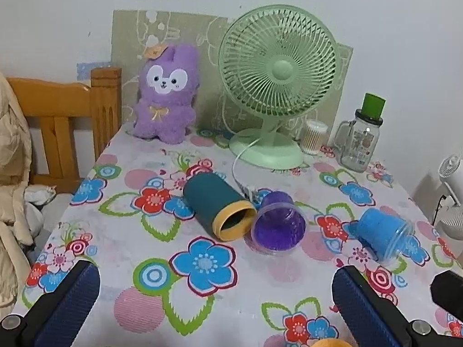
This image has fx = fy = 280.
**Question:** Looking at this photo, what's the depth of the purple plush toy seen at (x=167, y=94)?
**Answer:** 57.4 cm

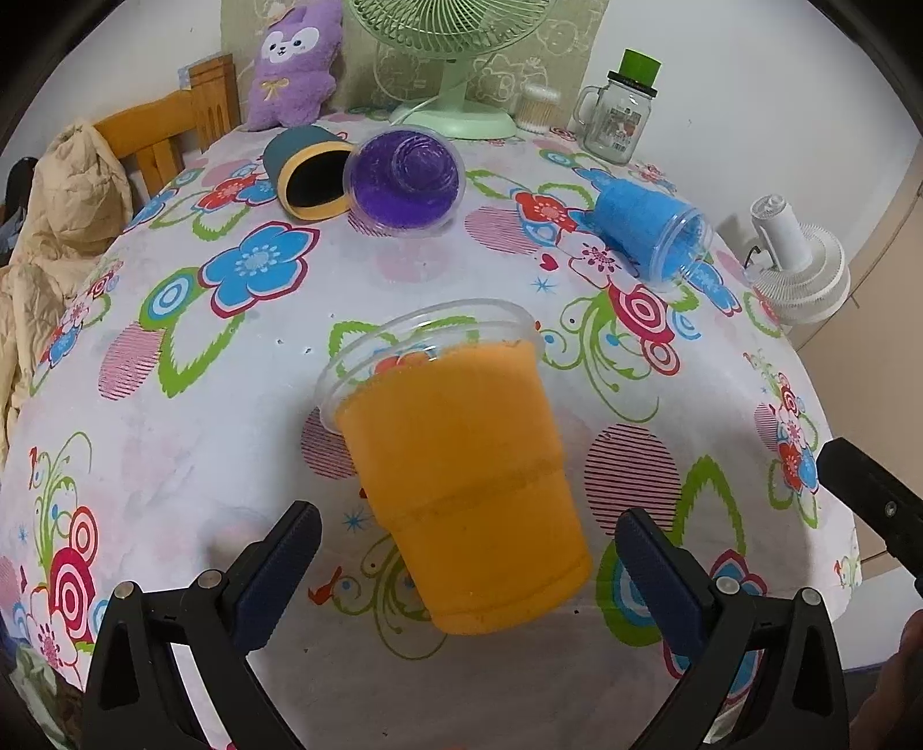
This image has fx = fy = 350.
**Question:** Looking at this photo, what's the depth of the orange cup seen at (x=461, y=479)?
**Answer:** 8.2 cm

